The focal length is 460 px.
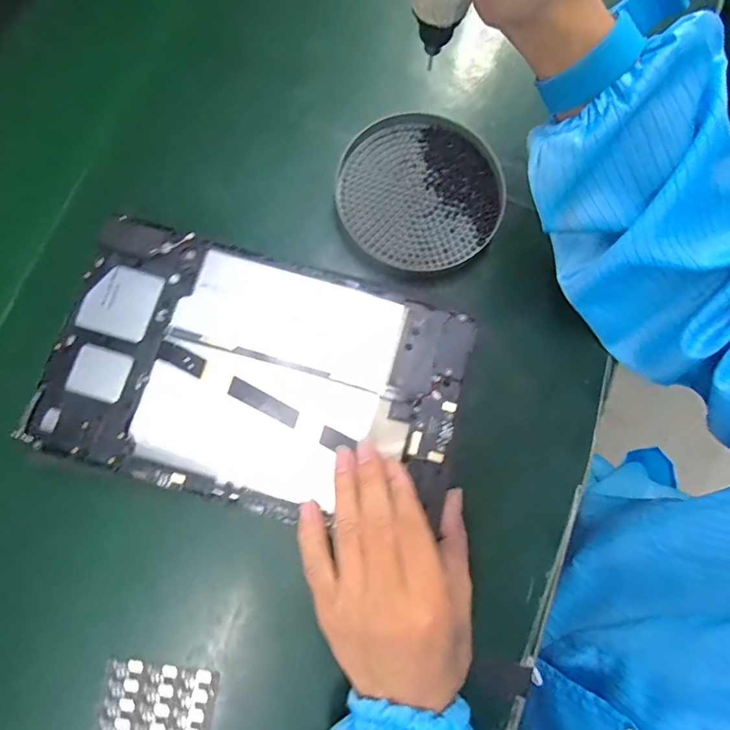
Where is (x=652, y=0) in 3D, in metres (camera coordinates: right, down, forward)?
(0.138, -0.175, 0.222)

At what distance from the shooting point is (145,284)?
0.930ft

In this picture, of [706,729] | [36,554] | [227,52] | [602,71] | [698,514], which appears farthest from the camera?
[36,554]

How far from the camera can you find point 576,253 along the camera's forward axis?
28.7cm

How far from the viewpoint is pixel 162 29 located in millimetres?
365

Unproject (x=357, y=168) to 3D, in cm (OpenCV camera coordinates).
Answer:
(-0.5, -13.6, 32.2)

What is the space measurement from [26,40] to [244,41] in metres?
0.16

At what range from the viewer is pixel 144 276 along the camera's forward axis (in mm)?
285

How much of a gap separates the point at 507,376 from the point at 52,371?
28.6 centimetres

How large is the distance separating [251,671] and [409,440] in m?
0.60

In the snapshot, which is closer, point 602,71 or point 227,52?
point 602,71

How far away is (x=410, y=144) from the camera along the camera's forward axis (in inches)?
12.82

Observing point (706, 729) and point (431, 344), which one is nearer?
point (706, 729)

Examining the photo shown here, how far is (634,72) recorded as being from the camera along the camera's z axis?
21.0 centimetres

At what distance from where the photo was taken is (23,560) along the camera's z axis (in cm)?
45.7

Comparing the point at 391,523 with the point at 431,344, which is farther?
the point at 431,344

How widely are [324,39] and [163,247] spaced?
0.21 meters

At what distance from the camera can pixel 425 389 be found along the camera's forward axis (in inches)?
11.02

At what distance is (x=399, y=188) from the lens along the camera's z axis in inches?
12.67

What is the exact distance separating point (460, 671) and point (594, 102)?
0.964 feet

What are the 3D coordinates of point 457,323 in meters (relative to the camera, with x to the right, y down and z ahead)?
(0.057, -0.026, 0.287)

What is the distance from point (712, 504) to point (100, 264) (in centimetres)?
37.3

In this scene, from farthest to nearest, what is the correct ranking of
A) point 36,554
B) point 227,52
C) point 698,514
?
point 36,554
point 227,52
point 698,514
